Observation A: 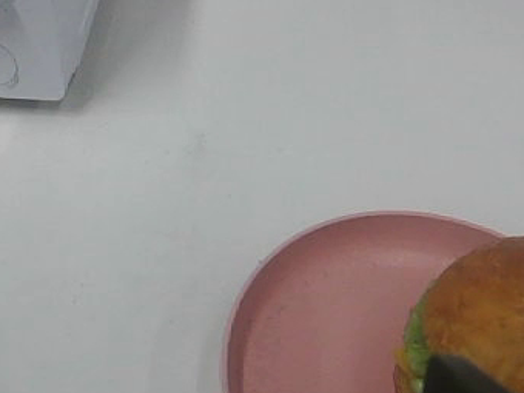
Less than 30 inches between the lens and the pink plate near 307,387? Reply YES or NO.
YES
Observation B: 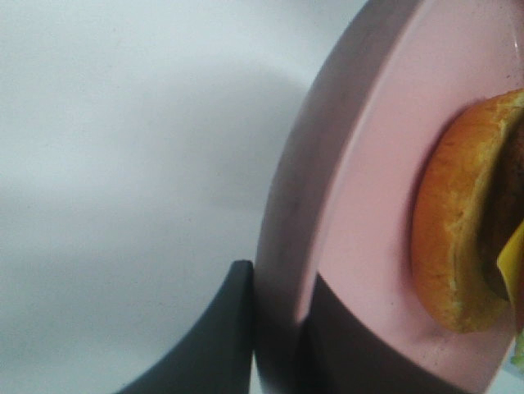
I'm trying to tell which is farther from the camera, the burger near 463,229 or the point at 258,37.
the point at 258,37
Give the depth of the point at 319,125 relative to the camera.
3.2 inches
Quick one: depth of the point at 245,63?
10.6 inches
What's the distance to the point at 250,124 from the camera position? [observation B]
11.2 inches
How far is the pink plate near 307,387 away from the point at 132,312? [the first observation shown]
4.1 inches
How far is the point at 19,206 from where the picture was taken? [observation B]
8.3 inches
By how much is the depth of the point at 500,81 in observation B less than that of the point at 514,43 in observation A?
18.1 inches
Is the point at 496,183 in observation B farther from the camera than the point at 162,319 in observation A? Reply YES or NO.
NO
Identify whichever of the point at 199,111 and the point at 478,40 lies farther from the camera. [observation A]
the point at 478,40
